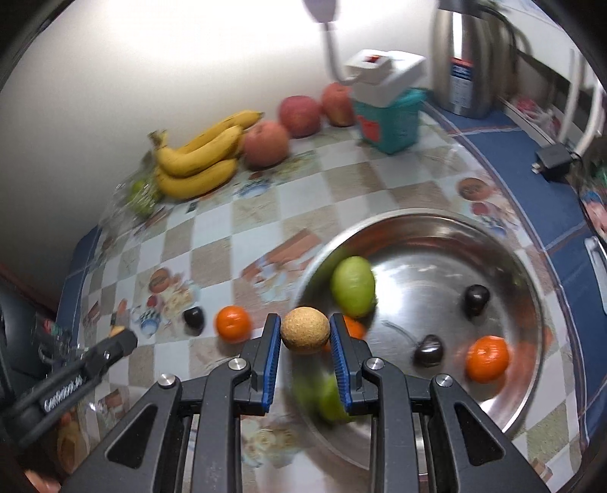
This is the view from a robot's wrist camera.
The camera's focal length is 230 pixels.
> What gripper opening do I need for the green fruit at (353,286), in metres?
0.038 meters
> Please estimate the real-world length of the green fruit at (353,286), taking its longest visible dimension. Give it in metres.
0.053 meters
> What's the 3D distance the dark fruit at (194,317) to the white lamp at (397,77), in metres?
0.351 meters
